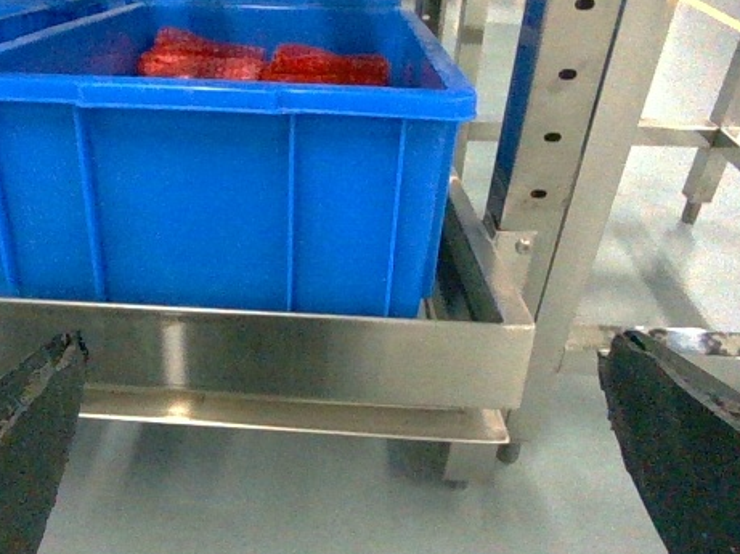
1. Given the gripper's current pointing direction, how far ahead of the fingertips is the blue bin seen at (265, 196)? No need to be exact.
approximately 281 mm
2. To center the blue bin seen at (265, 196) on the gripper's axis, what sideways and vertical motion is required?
left: 23 mm / down: 128 mm
